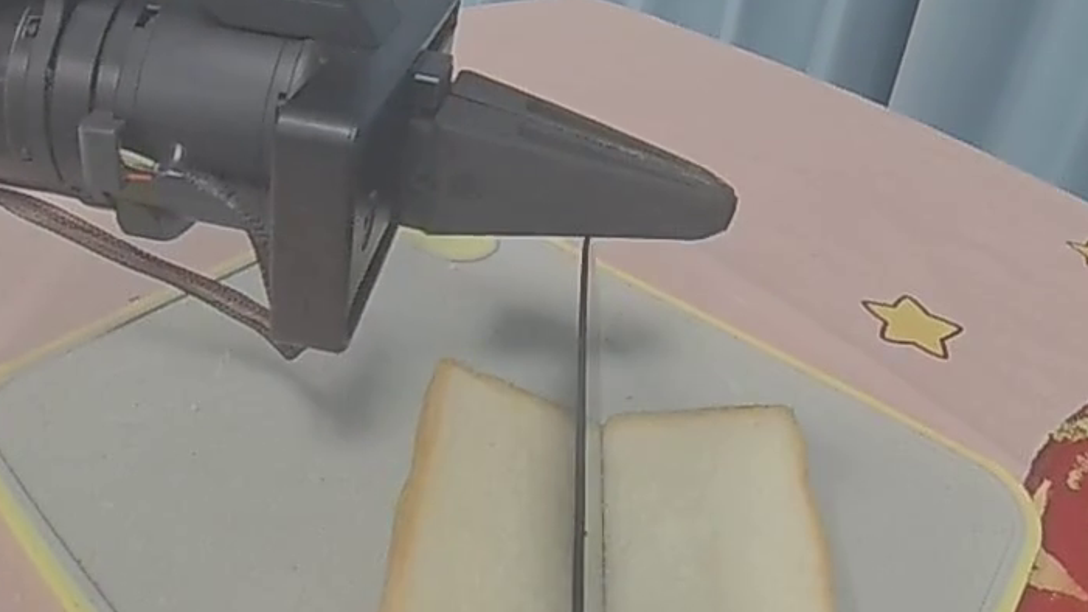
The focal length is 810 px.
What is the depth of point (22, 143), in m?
0.149
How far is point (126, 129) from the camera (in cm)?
14.7
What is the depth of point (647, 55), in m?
0.502
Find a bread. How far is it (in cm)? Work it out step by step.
Position in the image: (694, 542)
Endpoints: (602, 553), (828, 553)
Apparent size = 828 - 602 = 226 px
Physical size: about 5.2 cm
Depth = focal length * physical size / apparent size = 810 * 5.2 / 226 = 18.6 cm
